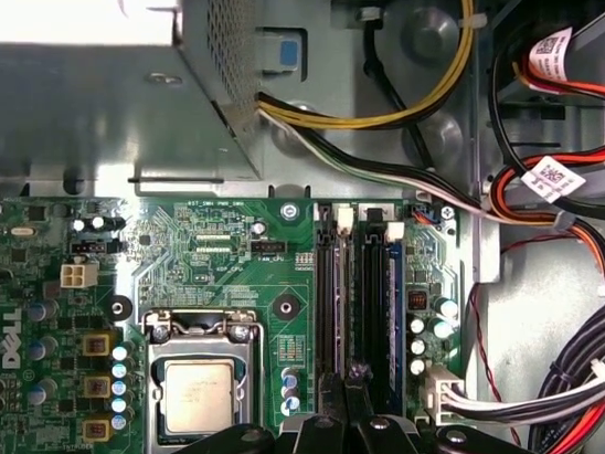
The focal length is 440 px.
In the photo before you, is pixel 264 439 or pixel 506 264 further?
pixel 506 264

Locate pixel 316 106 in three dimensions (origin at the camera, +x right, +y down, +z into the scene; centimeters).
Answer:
(0.7, -5.9, 21.2)

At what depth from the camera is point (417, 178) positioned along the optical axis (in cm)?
19.7

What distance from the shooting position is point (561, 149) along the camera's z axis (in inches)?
8.17

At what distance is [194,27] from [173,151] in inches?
2.94

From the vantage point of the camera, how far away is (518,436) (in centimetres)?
19.5

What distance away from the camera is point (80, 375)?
19.6 cm

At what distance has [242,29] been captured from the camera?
0.431 ft

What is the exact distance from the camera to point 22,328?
197mm

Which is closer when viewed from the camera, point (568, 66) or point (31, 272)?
point (568, 66)

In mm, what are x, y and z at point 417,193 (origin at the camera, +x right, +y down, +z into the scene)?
(53, -15, 200)

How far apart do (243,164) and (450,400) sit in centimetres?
12.3

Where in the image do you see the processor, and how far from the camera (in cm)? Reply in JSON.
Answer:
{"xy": [197, 393], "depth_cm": 19.2}

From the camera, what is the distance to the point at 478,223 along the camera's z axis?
0.679 feet

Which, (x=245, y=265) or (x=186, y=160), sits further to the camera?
(x=245, y=265)

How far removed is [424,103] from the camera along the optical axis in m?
0.169

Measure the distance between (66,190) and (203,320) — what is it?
0.088 meters

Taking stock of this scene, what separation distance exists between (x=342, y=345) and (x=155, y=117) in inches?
5.29
